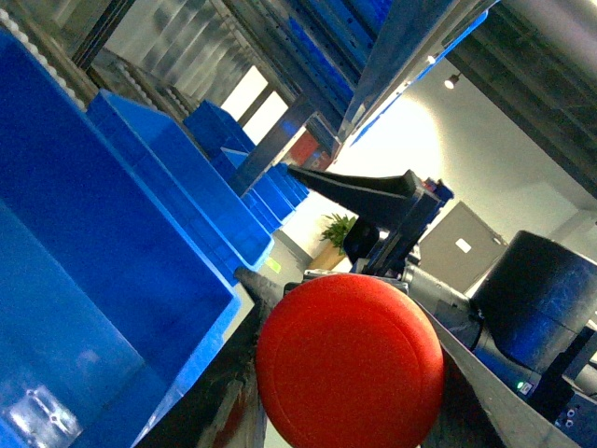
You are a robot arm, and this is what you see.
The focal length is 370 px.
Identify the one closer to the camera: the spot at (55,405) or the red button at (350,373).
Answer:
Out of the spot at (55,405) and the red button at (350,373), closest to the camera is the red button at (350,373).
the spot at (300,372) or the spot at (186,221) nearer to camera
Answer:
Between the spot at (300,372) and the spot at (186,221), the lens is nearest to the spot at (300,372).
What is the depth value of the spot at (182,253)? (Unit: cm)
Answer:
The spot at (182,253) appears at a camera distance of 49.6 centimetres.
Which is further into the scene, the spot at (555,366) or the spot at (371,323)?
Answer:
Of the spot at (555,366) and the spot at (371,323), the camera is farther from the spot at (555,366).
At what distance from the camera does the spot at (272,371) appear? (Unit: cm)
Answer:
Along the camera's viewing axis, the spot at (272,371) is 7.4 centimetres out.
how far away is the spot at (300,372) from the red button at (350,373)
(Unit: cm)
Answer:
The estimated distance from the spot at (300,372) to the red button at (350,373) is 1.0 centimetres.
Distance between the spot at (182,253) and the spot at (555,366) please
(Unit: cm)
Answer:
The spot at (555,366) lies at a distance from the spot at (182,253) of about 41.5 centimetres.
